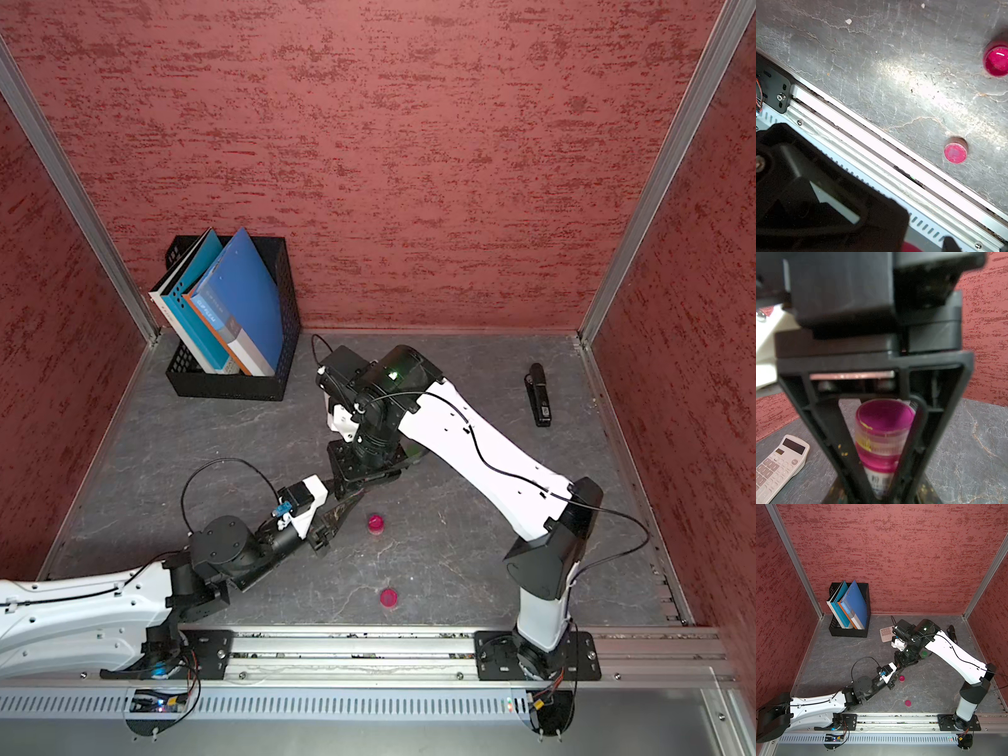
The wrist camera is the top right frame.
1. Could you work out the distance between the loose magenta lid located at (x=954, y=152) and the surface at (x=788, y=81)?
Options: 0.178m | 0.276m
0.276m
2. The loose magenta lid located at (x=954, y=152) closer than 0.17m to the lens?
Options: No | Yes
No
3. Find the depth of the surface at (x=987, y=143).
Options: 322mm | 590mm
322mm
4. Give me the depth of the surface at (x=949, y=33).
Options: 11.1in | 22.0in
11.1in
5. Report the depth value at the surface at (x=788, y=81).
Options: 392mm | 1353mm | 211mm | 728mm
392mm
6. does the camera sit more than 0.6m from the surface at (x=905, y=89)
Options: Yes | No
No
